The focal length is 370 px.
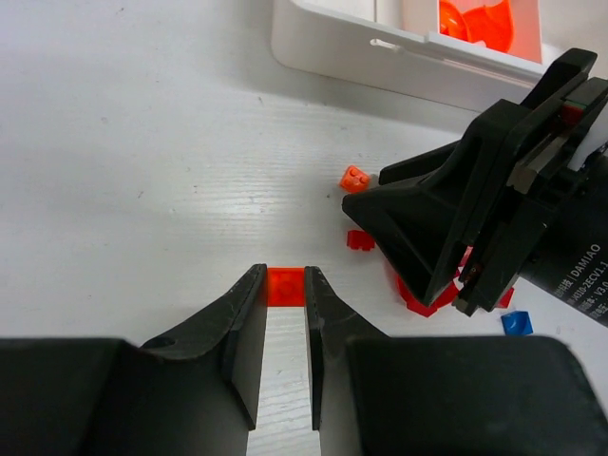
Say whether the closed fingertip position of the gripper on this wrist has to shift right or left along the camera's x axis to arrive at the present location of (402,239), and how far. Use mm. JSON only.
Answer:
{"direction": "right", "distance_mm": 57}

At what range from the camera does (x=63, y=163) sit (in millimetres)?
191

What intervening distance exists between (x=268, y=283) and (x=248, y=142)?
0.363ft

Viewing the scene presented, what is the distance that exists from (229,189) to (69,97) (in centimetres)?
9.7

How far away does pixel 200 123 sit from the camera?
0.713 feet

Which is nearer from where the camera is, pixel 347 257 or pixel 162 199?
pixel 162 199

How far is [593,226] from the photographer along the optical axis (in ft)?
0.411

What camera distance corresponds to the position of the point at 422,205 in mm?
171

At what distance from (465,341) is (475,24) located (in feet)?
0.999

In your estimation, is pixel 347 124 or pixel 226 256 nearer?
pixel 226 256

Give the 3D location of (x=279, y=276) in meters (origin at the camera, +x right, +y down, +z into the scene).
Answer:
(-0.010, 0.017, 0.147)

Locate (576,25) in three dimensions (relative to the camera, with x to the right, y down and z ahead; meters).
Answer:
(0.221, -0.170, 0.302)

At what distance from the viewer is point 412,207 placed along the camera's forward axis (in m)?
0.176

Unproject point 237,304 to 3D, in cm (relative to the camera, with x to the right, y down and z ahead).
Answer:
(-1.9, 1.9, 10.1)

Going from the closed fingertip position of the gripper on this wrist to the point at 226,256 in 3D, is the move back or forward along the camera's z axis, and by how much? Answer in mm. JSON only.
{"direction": "forward", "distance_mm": 61}

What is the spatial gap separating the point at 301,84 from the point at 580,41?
0.837ft

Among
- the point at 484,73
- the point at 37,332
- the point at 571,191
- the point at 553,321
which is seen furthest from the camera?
the point at 553,321

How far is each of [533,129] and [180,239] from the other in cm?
17.0

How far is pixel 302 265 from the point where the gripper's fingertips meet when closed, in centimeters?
7.5

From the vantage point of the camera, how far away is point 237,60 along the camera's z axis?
0.755ft

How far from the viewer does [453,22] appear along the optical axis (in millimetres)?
259

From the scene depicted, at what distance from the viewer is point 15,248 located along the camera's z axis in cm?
18.0

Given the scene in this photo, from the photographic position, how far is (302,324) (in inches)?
8.61

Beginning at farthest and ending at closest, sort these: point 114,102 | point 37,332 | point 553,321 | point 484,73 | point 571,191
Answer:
point 553,321 → point 484,73 → point 114,102 → point 37,332 → point 571,191

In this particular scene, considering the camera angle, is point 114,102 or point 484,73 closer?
point 114,102

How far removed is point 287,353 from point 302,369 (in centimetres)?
1.3

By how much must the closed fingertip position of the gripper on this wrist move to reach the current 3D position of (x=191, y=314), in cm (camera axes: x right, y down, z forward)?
(-5.6, 2.8, 5.1)
